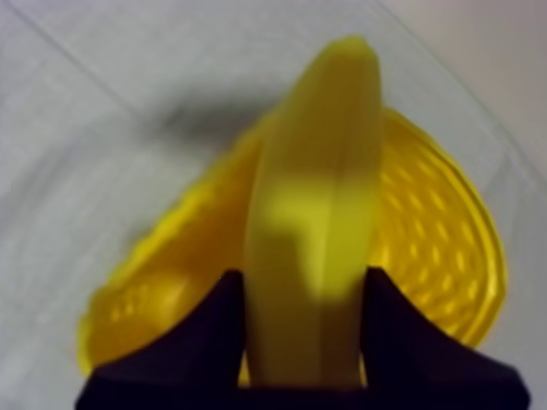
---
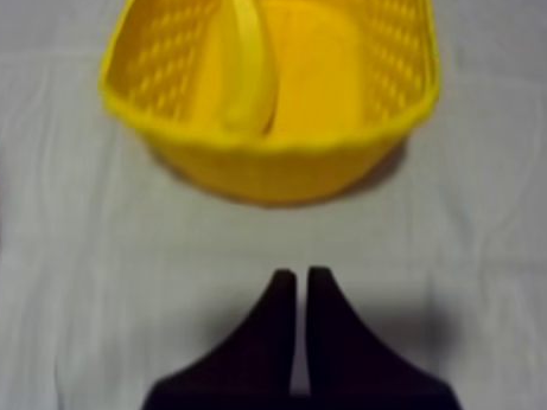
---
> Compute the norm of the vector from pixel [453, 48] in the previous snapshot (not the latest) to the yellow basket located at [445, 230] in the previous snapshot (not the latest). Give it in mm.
~162mm
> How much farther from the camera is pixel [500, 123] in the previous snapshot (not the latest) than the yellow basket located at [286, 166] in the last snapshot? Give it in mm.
102mm
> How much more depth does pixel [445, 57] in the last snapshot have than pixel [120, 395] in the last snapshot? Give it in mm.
~90mm
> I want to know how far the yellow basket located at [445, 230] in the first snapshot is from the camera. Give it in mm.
~222mm
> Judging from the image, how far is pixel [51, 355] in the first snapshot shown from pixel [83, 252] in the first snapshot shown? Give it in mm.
~77mm
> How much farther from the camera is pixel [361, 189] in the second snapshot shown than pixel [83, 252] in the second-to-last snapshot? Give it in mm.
39mm
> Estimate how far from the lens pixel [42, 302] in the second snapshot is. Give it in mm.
~266mm
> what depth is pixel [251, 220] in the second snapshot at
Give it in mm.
~286mm
